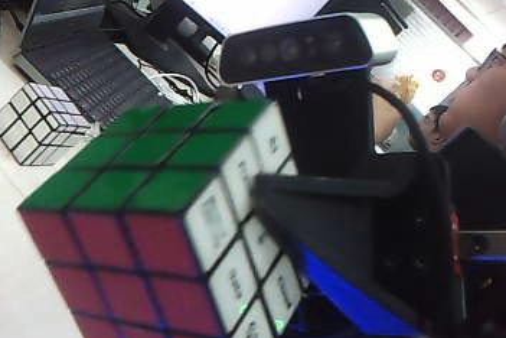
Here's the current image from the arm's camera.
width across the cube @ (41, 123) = 7.5 centimeters
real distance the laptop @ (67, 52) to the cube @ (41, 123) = 29.0 centimeters
